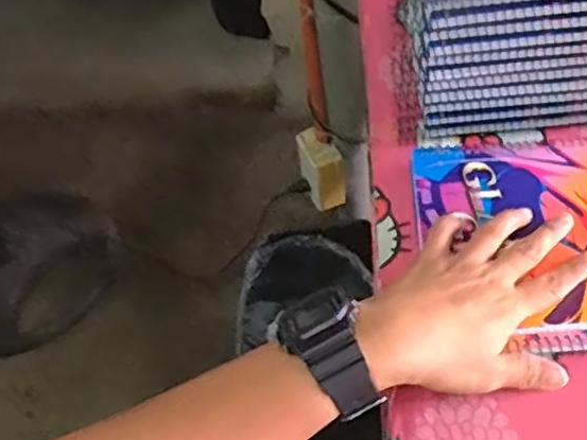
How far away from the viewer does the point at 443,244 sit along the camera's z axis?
0.406 m

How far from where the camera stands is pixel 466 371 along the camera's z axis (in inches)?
13.95

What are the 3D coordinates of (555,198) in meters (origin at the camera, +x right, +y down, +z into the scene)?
(0.179, -0.015, 0.445)

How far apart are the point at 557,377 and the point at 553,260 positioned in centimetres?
7.9

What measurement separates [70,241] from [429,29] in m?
1.258

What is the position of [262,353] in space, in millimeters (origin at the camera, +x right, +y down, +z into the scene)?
(-13, 68, 360)

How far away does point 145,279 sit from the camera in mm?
1502

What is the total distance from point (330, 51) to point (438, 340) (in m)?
0.656

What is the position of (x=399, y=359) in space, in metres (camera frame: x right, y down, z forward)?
(0.054, 0.070, 0.340)

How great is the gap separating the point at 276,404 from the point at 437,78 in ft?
0.821

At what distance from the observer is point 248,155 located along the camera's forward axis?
6.163 ft

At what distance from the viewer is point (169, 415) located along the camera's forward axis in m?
0.355

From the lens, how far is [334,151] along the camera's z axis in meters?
1.082

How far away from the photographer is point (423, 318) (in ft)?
1.158

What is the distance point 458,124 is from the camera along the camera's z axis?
19.76 inches

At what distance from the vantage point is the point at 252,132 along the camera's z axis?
1.843 metres

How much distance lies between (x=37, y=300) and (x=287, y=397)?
4.108ft
